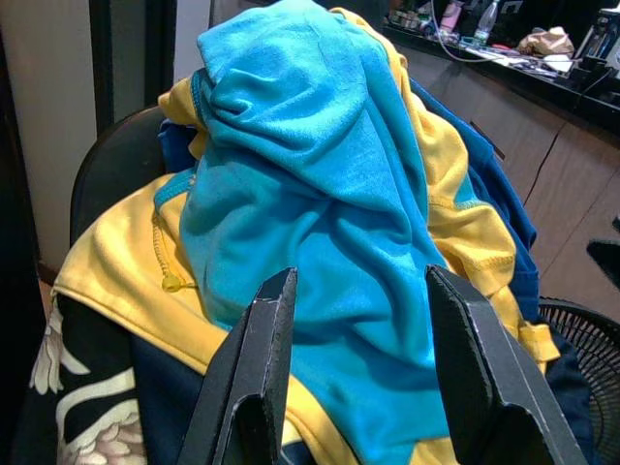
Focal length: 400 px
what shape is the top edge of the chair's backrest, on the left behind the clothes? it's curved and rounded.
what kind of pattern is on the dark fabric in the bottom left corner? it has a pale floral pattern with big petals.
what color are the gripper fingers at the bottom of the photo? the gripper fingers are black.
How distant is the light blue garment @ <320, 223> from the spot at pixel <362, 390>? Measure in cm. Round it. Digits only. 7
